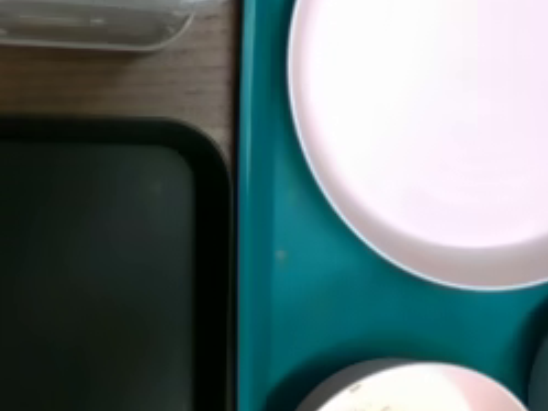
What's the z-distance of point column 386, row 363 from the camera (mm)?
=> 298
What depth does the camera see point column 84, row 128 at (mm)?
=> 289
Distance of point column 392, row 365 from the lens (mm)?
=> 284
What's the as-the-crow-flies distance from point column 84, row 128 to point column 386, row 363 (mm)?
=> 157
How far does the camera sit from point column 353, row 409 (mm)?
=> 308
